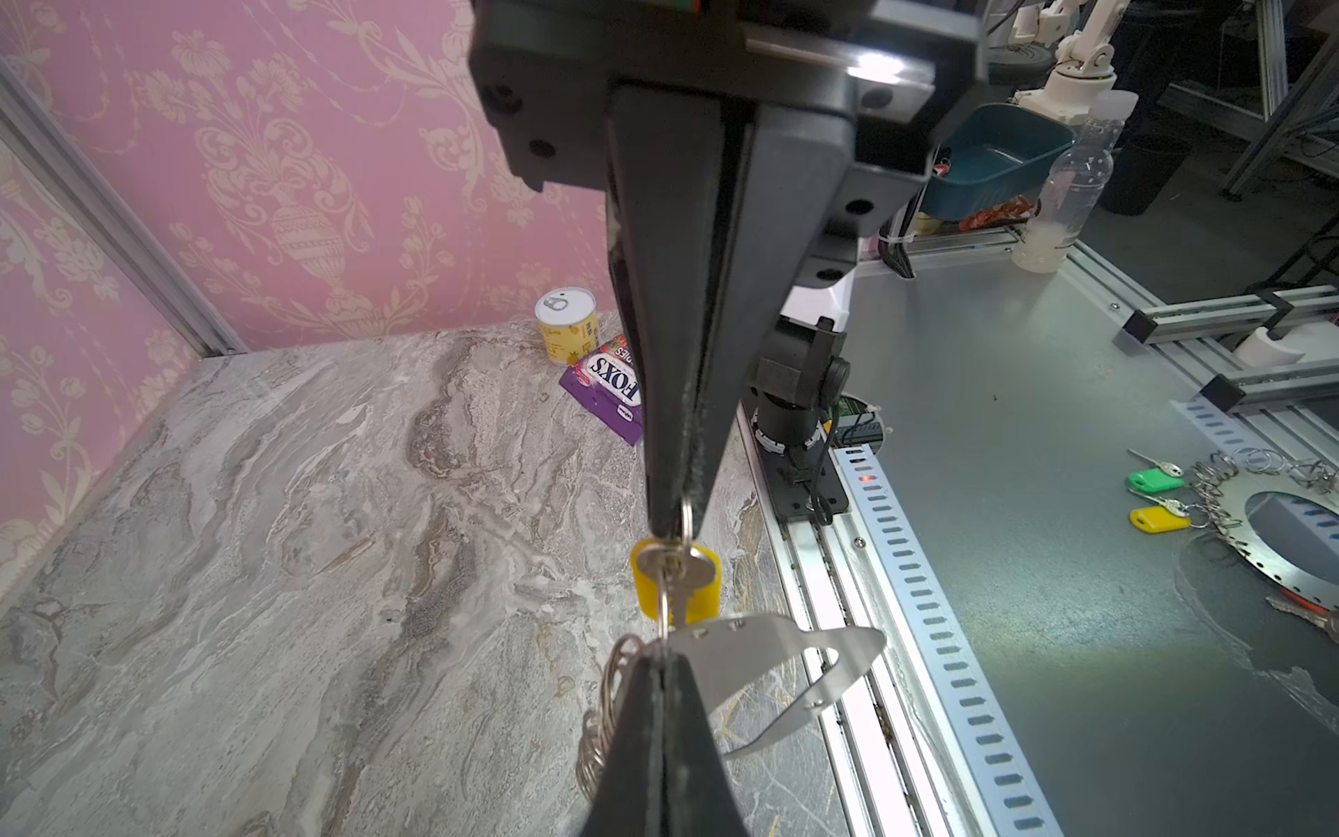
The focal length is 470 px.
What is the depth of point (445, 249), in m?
0.66
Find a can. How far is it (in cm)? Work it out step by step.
Location: (565, 309)
Edges: (559, 289), (581, 358)
Apparent size = √((581 − 559)² + (358 − 289)²) = 72 px
Actual size ≈ 8.6 cm
Depth = focal length × actual size ÷ apparent size = 470 × 8.6 ÷ 72 = 56.1 cm
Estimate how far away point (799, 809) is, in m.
0.31
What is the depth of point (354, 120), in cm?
54.5
